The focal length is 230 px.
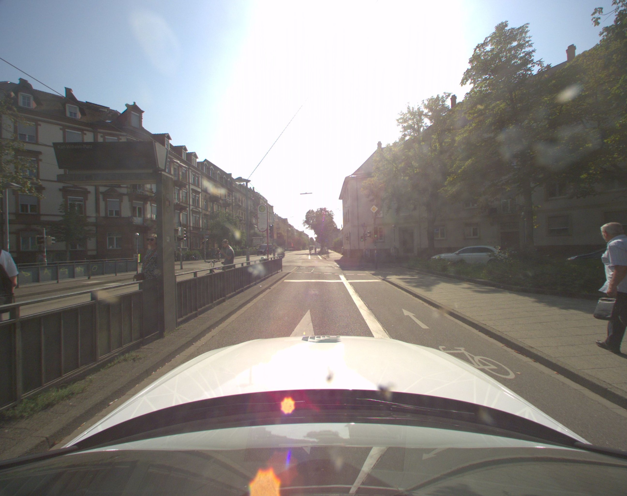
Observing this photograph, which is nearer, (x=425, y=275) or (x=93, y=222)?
(x=425, y=275)

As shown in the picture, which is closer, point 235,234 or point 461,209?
point 461,209

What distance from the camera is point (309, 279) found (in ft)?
38.7

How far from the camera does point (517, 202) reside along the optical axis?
2084 cm

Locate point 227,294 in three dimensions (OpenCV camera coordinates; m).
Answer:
(-2.48, 1.29, 6.41)

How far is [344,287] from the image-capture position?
9261mm

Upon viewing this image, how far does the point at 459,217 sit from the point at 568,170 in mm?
16127

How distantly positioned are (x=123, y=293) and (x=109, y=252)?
83.0 feet

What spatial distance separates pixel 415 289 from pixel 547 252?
66.7 ft

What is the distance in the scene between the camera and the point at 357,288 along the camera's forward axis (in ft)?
30.7

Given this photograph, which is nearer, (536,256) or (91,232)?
(536,256)

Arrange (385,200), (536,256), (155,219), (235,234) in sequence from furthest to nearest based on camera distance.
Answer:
(235,234)
(155,219)
(385,200)
(536,256)

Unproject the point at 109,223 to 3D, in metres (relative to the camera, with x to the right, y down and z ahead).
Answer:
(-24.17, -2.68, 27.22)

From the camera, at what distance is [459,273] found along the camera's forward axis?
398 inches

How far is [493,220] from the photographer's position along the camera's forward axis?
22.2 m

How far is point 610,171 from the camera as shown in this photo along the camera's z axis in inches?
689

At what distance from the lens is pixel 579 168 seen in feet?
28.8

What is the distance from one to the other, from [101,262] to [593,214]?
1853 inches

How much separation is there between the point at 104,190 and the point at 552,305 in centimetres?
3785

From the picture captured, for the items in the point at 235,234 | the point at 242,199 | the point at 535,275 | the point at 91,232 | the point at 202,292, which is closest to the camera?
the point at 202,292

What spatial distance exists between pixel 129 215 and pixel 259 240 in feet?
121

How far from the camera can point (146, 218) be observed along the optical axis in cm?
2969

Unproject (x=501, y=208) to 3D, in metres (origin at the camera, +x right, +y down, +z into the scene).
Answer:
(17.51, -3.60, 22.34)
